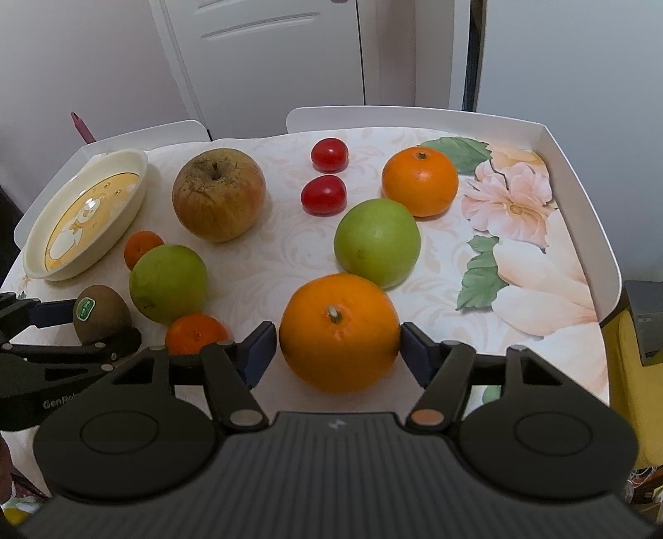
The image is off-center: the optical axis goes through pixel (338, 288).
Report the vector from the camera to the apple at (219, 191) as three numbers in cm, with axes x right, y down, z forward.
(-7.7, -4.3, 19.3)

